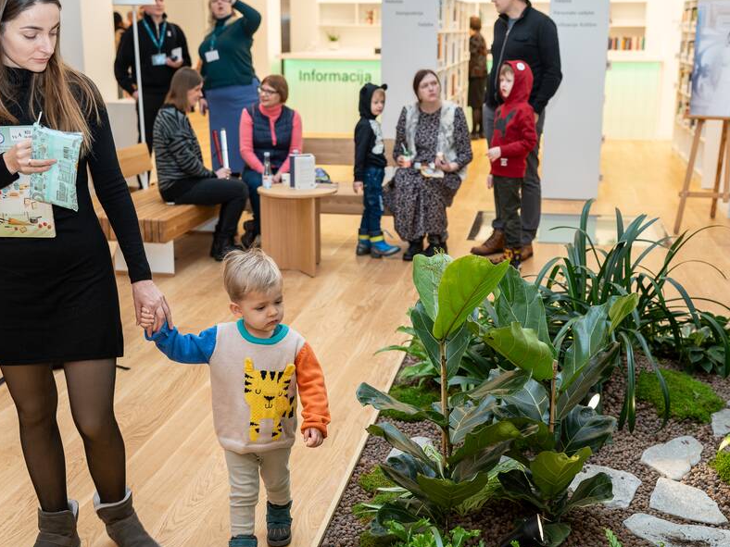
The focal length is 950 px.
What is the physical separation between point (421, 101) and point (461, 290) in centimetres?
400

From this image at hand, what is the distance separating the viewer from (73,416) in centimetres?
246

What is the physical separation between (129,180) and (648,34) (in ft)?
29.2

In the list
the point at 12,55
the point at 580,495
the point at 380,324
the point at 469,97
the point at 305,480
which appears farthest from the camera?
the point at 469,97

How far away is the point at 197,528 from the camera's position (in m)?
2.91

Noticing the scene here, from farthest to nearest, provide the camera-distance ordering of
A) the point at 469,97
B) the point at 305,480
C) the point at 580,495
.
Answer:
1. the point at 469,97
2. the point at 305,480
3. the point at 580,495

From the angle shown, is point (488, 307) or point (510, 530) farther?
point (488, 307)

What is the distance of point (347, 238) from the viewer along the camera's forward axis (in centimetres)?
701

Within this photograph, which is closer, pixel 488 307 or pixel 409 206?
pixel 488 307

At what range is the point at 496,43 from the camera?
21.6ft

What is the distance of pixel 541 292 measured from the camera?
12.6 feet

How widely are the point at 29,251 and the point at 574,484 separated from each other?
5.90 ft

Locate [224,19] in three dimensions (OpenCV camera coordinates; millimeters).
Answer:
(-1078, -1949, 7320)

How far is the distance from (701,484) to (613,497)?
37cm

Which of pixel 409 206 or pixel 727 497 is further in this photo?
pixel 409 206

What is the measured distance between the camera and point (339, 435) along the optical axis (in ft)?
11.8

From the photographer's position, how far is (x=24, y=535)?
2.88 m

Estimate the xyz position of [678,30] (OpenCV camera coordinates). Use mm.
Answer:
(4220, -3279, 12883)

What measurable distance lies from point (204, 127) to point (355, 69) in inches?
102

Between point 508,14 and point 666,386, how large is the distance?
3.69m

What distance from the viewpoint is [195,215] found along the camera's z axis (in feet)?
20.0

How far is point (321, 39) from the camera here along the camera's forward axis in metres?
15.4

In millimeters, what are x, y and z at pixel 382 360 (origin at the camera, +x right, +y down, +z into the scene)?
(80, 405, 4418)
